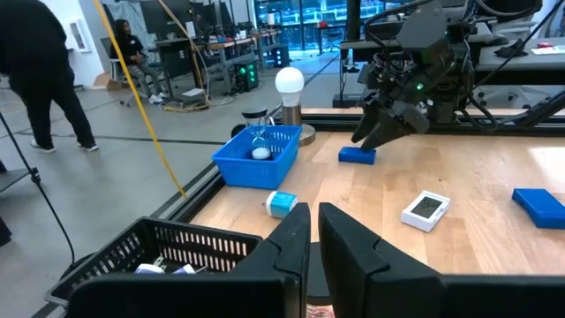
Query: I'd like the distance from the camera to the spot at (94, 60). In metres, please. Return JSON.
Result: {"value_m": 5.031}
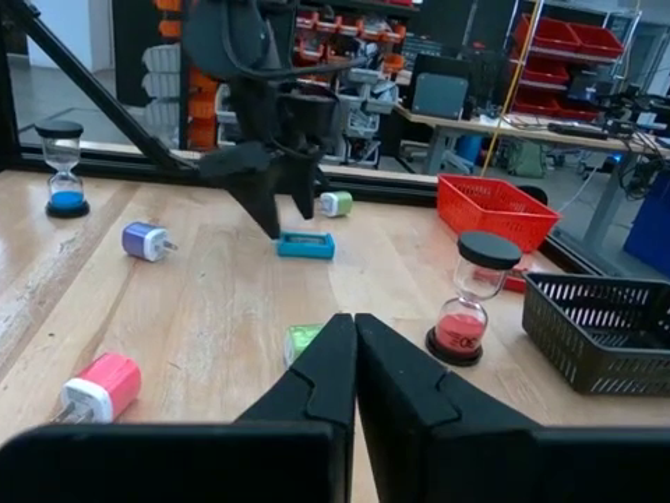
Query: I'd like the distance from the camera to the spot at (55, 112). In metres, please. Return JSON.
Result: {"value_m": 3.123}
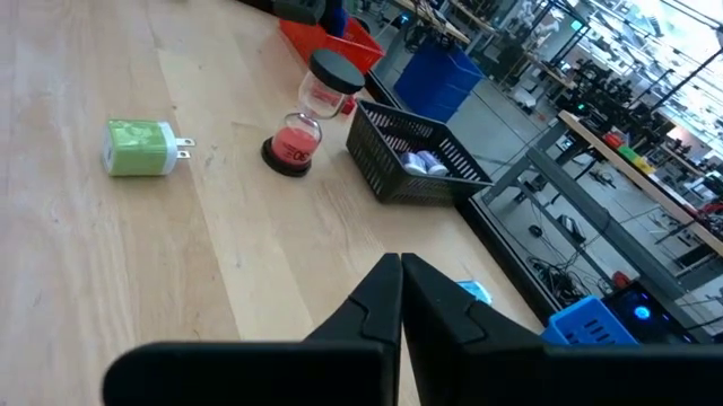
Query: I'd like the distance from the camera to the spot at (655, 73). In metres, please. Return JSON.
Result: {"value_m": 3.187}
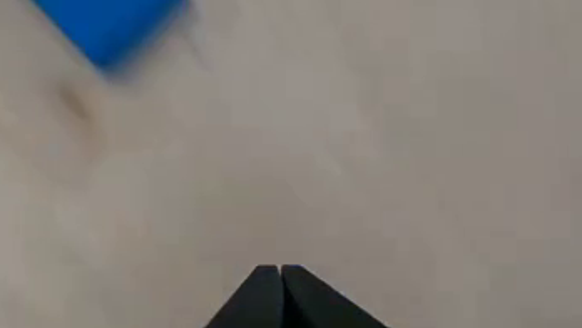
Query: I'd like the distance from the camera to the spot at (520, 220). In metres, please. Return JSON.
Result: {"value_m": 0.172}
